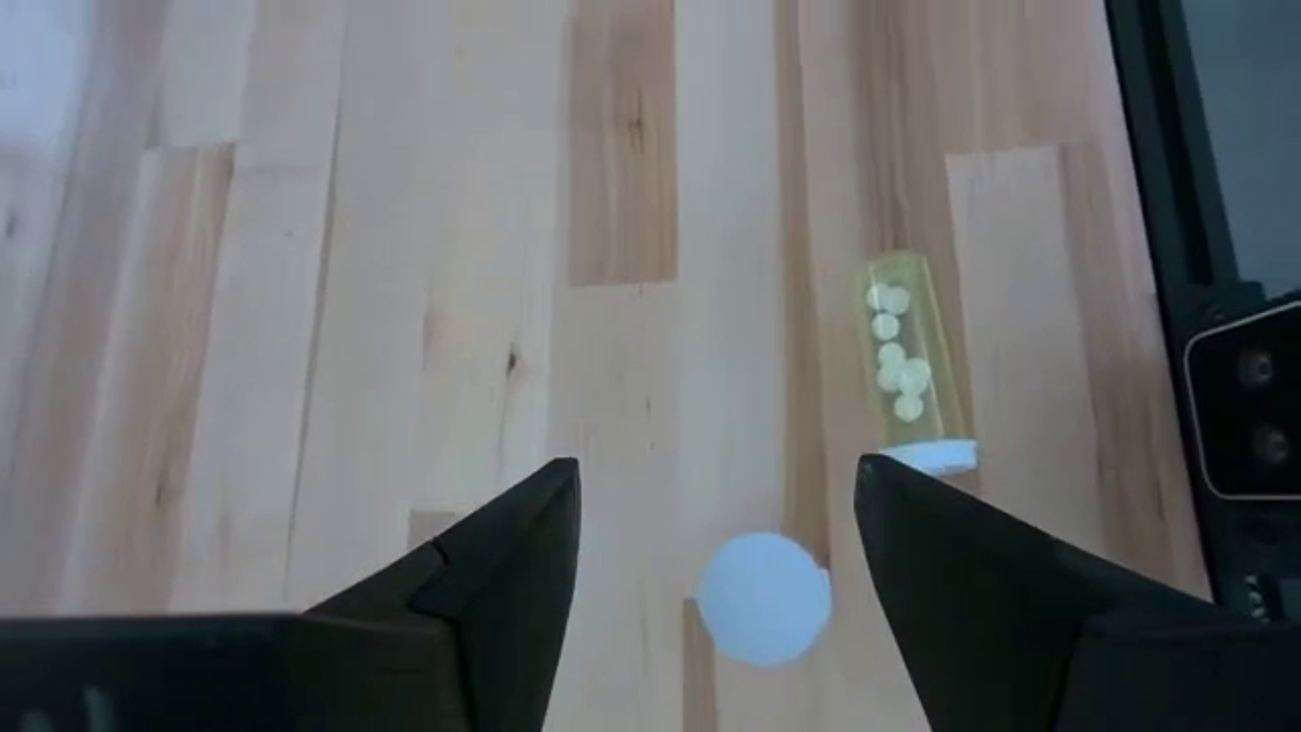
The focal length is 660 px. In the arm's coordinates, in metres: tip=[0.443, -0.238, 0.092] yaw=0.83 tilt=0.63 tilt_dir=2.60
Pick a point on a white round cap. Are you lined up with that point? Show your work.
White round cap: at (765, 586)
Spot straight below the gripper: (736, 517)
Gap right in the image ≈ 0.008 m
Gap up in the image ≈ -0.017 m
Image right, in the arm's axes = (cos(yaw), sin(yaw)) = (cos(0.83), sin(0.83)) = (0.675, 0.738)
Image up, in the arm's axes = (-sin(yaw), cos(yaw)) = (-0.738, 0.675)
Move = gap right · image right + gap up · image up = 0.008 · (0.675, 0.738) + (-0.017) · (-0.738, 0.675) = (0.018, -0.006) m
Goal = tip + move = (0.443, -0.238) + (0.018, -0.006) = (0.461, -0.244) m
Distance to move = √(0.018² + (-0.006)²) = 0.019 m
Lined up (within 0.02 m)? 0.019 < 0.02, so yes
